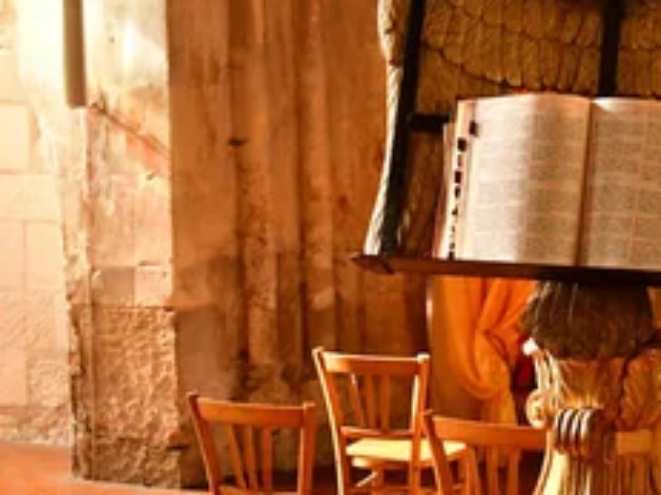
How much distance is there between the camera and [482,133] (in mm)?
2449

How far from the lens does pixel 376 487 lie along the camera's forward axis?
4725 mm

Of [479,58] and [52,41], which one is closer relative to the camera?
[479,58]

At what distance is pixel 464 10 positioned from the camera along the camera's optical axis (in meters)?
2.67

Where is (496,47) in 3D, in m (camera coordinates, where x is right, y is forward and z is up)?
(0.28, 2.67, 0.34)

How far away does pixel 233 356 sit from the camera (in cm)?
658

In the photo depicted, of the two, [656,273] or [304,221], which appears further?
[304,221]

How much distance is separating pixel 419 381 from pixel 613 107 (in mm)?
2329

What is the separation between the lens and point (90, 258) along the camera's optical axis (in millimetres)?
6477

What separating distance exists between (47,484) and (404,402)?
159 cm

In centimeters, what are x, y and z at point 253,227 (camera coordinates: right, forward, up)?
(-31, 658, 8)

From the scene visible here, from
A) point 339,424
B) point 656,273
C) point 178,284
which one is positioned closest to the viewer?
point 656,273

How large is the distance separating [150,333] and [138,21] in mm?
1220

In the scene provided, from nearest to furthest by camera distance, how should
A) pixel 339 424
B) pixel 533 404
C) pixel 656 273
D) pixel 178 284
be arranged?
pixel 656 273, pixel 533 404, pixel 339 424, pixel 178 284

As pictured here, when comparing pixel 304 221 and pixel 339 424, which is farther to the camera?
pixel 304 221

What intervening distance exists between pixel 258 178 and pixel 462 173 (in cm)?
412

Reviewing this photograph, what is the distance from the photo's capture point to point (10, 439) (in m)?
7.32

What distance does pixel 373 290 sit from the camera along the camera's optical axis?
6.76 meters

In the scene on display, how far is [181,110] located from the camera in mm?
6299

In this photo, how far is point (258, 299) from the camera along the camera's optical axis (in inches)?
259

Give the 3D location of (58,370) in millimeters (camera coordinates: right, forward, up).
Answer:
(-1186, 7199, -537)

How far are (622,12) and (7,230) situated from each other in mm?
5114

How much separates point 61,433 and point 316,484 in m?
1.37
